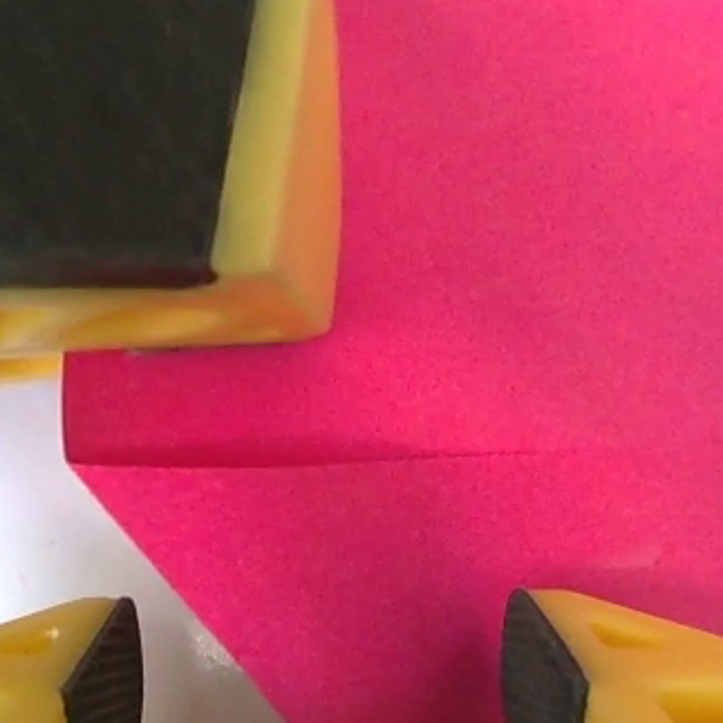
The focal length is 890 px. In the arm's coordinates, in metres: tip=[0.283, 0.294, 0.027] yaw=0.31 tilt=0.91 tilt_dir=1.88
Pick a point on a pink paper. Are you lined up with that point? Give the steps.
Pink paper: pixel (576, 312)
Spot straight below the gripper: (323, 650)
Gap right in the picture ≈ 0.034 m
Gap up in the picture ≈ 0.041 m
Picture right, in the arm's axes = (cos(yaw), sin(yaw)) = (cos(0.31), sin(0.31)) = (0.952, 0.305)
Picture up, in the arm's axes = (-sin(yaw), cos(yaw)) = (-0.305, 0.952)
Move = gap right · picture right + gap up · picture up = 0.034 · (0.952, 0.305) + 0.041 · (-0.305, 0.952) = (0.020, 0.049) m
Target = tip + move = (0.283, 0.294) + (0.020, 0.049) = (0.303, 0.343) m
Length of the move = √(0.020² + 0.049²) = 0.053 m
Lined up (within 0.02 m)? 0.053 ≥ 0.02, so no
